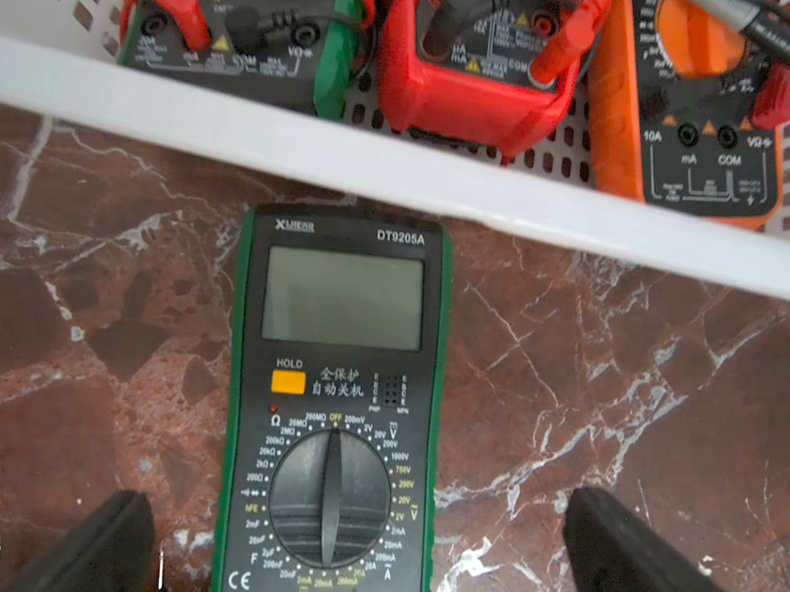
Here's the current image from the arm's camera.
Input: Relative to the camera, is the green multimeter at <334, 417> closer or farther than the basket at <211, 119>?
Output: Farther.
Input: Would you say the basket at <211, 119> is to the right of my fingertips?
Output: No.
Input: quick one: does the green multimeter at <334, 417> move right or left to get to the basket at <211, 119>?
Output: Left.
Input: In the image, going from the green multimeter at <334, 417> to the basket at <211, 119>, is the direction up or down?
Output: Up.
